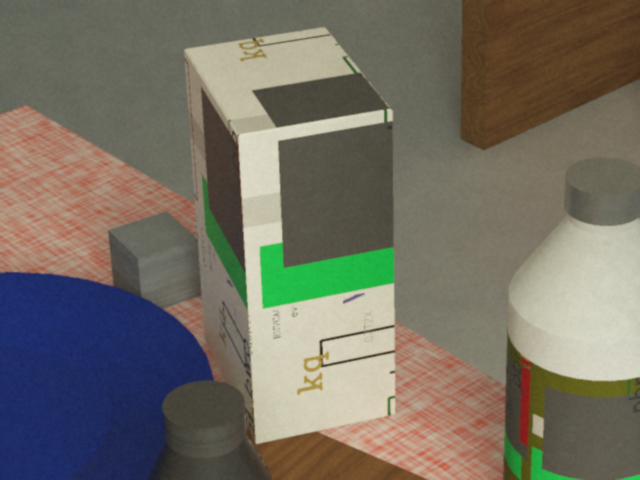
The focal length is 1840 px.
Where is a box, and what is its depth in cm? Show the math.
Pixel: (294, 229)
Edge pixels: (284, 33), (313, 431)
Size in pixels = √((313 - 284)² + (431 - 33)²) = 399 px
Actual size ≈ 18.2 cm
Distance from the camera = focal length · actual size / size in pixels = 1840 · 18.2 / 399 = 83.9 cm
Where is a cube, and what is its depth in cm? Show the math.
Pixel: (156, 260)
Edge pixels: (151, 217), (160, 307)
Size in pixels = √((160 - 151)² + (307 - 217)²) = 90 px
Actual size ≈ 4.7 cm
Distance from the camera = focal length · actual size / size in pixels = 1840 · 4.7 / 90 = 96.1 cm
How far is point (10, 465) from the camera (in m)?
0.823
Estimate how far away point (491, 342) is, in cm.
247.9
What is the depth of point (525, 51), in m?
2.921
